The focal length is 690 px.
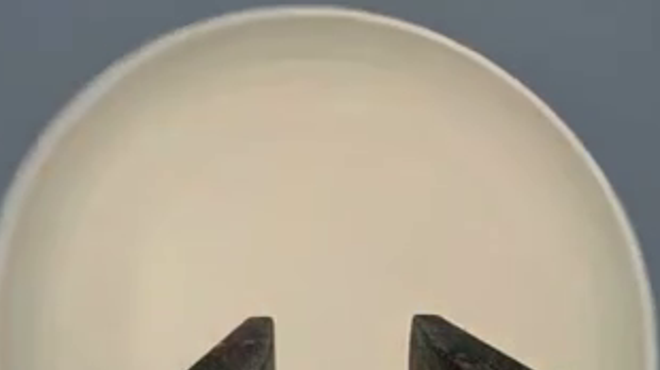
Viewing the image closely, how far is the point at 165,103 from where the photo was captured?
228 millimetres

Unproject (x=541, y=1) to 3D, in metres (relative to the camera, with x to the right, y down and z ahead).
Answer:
(0.082, -0.071, 0.280)

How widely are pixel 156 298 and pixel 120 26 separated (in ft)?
0.34

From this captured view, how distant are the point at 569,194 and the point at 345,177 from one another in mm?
73

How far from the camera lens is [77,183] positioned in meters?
0.21

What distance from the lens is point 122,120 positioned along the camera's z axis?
22.0cm

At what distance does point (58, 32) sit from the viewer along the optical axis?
0.24 m

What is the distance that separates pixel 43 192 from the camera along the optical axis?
20.2cm

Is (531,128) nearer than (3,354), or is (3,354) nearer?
(3,354)

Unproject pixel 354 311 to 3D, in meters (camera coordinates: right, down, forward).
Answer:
(0.007, 0.040, 0.218)

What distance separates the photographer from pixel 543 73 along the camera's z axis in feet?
0.88

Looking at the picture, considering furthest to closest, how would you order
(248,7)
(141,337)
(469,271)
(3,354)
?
(248,7) → (469,271) → (141,337) → (3,354)

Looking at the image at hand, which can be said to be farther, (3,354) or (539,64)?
(539,64)

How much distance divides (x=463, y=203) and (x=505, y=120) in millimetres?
32

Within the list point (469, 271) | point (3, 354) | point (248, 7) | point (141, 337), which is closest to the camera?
point (3, 354)

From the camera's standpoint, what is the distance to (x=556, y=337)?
0.22m

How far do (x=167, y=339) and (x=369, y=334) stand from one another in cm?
6.3

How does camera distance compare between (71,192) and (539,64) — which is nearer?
(71,192)

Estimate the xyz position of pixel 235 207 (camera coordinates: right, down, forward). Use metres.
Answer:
(-0.031, 0.008, 0.225)

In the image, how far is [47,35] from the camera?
241 mm

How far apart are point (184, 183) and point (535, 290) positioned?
0.391 ft

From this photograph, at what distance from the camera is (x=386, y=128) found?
0.802 feet

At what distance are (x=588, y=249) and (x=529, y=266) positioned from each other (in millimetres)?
19
